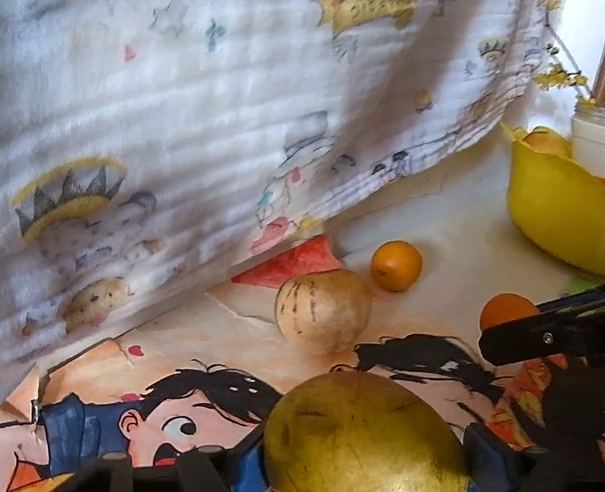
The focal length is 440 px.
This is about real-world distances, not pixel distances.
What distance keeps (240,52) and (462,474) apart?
14.9 centimetres

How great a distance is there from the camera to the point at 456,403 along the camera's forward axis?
201mm

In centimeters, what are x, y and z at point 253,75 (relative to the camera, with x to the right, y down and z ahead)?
(-1.9, -6.1, 14.8)

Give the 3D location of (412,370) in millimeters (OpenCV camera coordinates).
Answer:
(58, 66, 221)

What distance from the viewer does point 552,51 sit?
358 millimetres

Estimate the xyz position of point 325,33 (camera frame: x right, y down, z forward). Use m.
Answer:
(0.006, -0.085, 0.160)

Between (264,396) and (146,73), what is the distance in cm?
14.7

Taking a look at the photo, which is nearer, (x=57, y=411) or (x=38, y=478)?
(x=38, y=478)

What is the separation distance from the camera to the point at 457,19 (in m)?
0.265

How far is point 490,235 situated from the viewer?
0.390 m

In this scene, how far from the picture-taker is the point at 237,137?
158 millimetres

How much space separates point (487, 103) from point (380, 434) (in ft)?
1.023

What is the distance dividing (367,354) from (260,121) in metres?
0.136

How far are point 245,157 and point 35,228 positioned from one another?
0.083m

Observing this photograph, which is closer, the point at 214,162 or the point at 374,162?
the point at 214,162

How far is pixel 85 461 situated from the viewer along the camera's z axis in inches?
5.74

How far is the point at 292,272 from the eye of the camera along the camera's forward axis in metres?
0.275

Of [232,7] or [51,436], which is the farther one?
[51,436]

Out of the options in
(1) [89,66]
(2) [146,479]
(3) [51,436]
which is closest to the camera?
(2) [146,479]

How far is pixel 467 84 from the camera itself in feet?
0.943

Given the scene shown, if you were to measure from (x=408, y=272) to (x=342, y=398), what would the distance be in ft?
0.598

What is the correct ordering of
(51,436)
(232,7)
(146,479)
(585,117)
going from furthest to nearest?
(585,117), (51,436), (232,7), (146,479)

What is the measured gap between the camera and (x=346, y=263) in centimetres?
31.1
